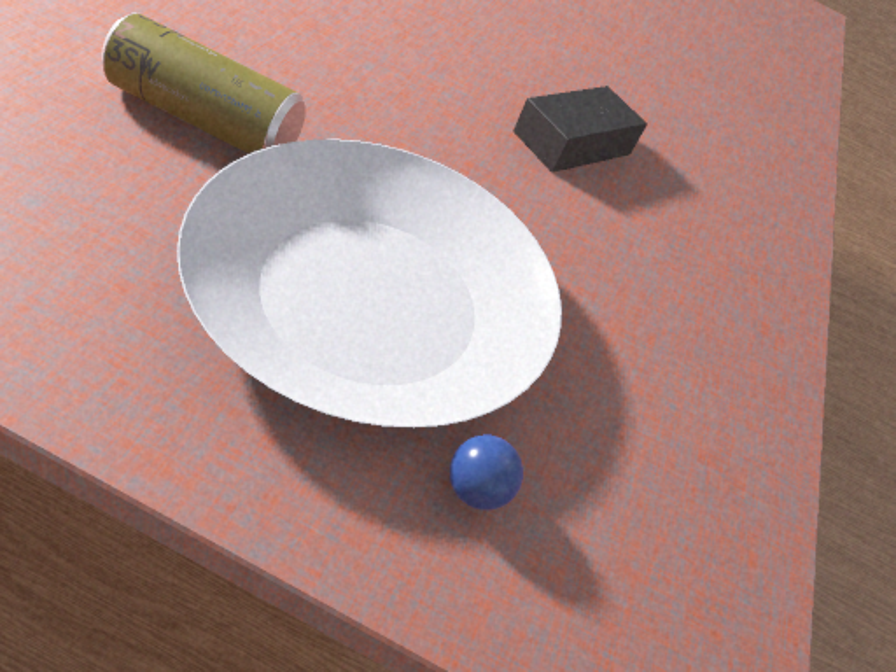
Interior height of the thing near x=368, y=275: 3.1cm
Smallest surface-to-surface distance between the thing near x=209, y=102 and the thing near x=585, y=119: 19.6cm
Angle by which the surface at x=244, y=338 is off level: 31°
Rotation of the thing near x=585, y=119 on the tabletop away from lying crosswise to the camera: 35°
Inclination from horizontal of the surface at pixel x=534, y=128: 90°
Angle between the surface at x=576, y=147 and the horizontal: 89°
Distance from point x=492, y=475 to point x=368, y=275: 17.5cm
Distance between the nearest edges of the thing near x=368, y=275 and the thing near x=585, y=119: 11.2cm
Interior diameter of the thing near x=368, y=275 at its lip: 23.6cm
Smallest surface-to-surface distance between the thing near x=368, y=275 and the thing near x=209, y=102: 0.6cm
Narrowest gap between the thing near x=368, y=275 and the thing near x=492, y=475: 1.0cm
